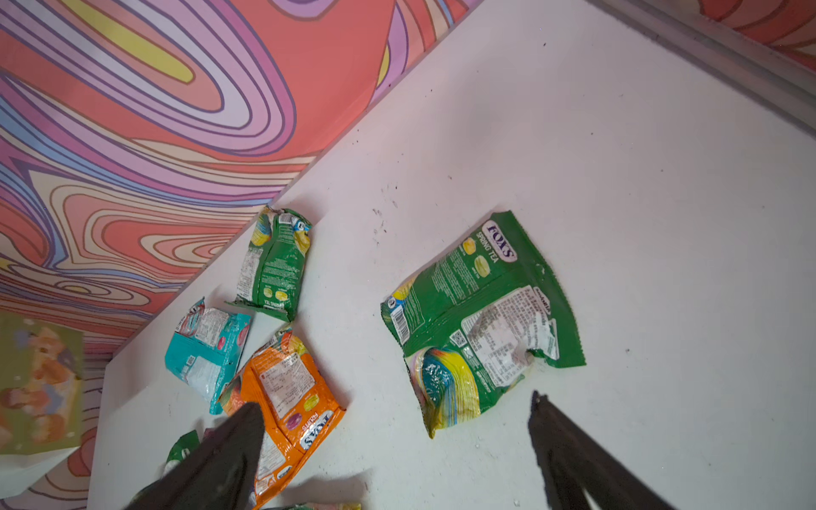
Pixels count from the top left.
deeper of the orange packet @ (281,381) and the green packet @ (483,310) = orange packet
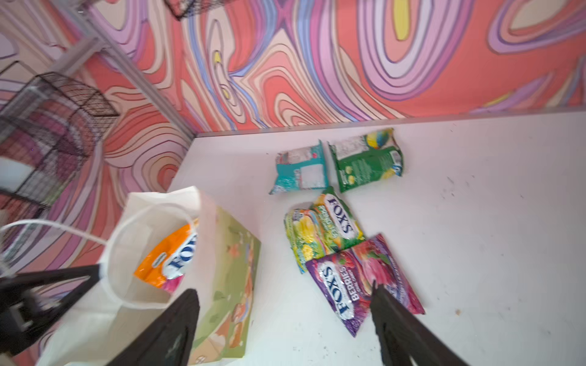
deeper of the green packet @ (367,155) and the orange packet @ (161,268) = green packet
